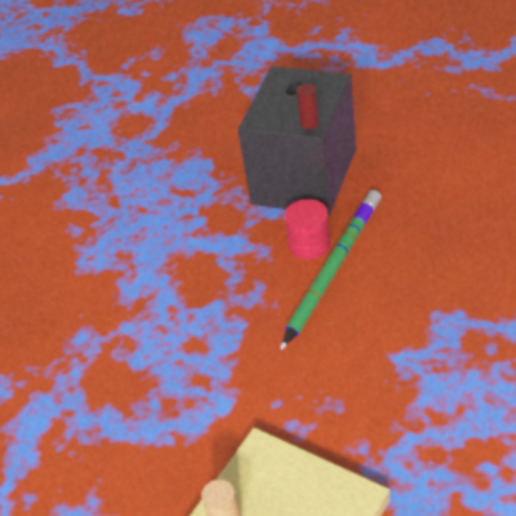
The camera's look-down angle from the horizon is 45°.
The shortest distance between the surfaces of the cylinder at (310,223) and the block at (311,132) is 0.014 m.
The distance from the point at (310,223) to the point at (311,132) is 0.052 m.
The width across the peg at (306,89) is 0.011 m.
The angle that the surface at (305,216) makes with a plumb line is 90°.
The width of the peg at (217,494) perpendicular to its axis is 0.014 m.
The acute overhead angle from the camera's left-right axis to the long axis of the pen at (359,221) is 63°.
